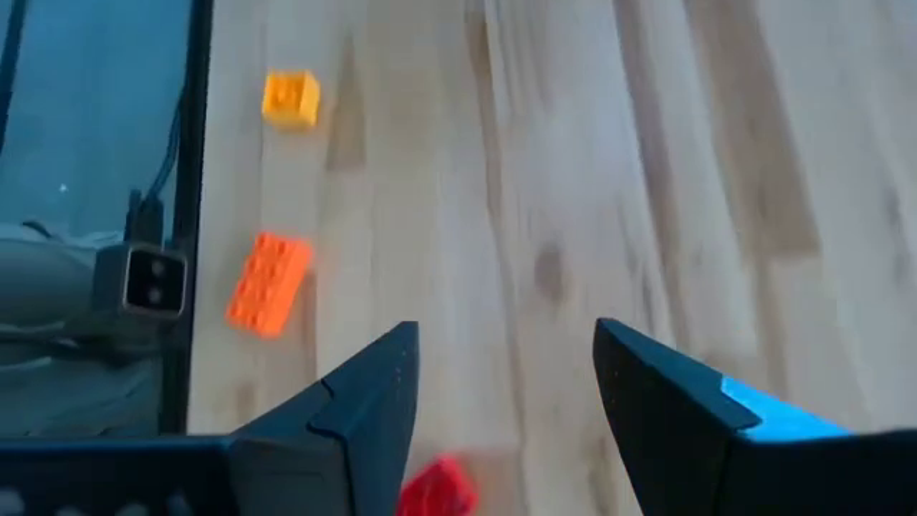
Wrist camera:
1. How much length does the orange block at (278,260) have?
6.2 cm
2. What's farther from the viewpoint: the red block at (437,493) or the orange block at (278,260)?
The orange block
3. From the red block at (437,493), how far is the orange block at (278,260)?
17.1 cm
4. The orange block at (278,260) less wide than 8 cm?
Yes
